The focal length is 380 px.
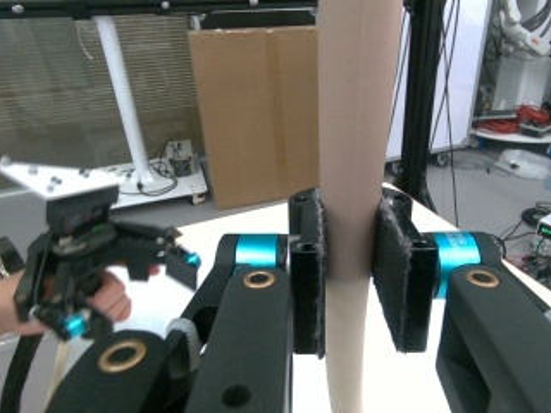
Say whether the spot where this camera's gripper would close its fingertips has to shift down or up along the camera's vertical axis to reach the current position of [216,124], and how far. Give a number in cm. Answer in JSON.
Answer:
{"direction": "up", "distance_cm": 42.4}

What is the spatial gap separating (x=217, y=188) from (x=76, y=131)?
1.060m

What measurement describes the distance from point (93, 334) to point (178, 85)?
2382 millimetres

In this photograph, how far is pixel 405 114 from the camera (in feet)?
4.604

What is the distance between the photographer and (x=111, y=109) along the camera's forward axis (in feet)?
8.078

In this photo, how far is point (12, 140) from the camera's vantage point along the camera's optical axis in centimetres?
235.6

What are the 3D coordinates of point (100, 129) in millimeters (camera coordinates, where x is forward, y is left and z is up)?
(2491, 1111, 491)

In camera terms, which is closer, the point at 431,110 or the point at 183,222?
the point at 431,110

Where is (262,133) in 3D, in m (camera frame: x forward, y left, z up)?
(2.006, 0.065, 0.390)

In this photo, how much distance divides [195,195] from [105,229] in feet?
6.087

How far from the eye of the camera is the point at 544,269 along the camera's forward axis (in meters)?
1.421

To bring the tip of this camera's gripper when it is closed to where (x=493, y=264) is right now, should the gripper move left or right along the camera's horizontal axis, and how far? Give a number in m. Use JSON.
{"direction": "right", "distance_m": 0.027}

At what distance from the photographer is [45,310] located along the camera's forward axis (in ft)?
0.903

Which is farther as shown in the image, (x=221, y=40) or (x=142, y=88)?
(x=142, y=88)

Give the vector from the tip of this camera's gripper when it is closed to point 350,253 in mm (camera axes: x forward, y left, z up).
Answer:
(-20, 0, -5)

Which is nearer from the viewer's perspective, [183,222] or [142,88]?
[183,222]

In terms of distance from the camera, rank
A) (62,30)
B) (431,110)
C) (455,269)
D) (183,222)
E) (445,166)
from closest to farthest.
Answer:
(455,269), (431,110), (183,222), (62,30), (445,166)

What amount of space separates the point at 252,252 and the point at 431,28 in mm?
1421

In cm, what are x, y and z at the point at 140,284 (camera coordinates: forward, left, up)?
(56.0, 19.4, -11.3)

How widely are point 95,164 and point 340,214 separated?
2.764 metres

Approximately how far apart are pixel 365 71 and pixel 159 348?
0.060m

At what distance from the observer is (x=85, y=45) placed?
227.6cm

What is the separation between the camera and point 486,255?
0.076 metres

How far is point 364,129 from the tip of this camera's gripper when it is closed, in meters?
0.041

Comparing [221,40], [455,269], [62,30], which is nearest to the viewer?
[455,269]

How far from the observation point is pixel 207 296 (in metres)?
0.073

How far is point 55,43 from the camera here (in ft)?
7.311
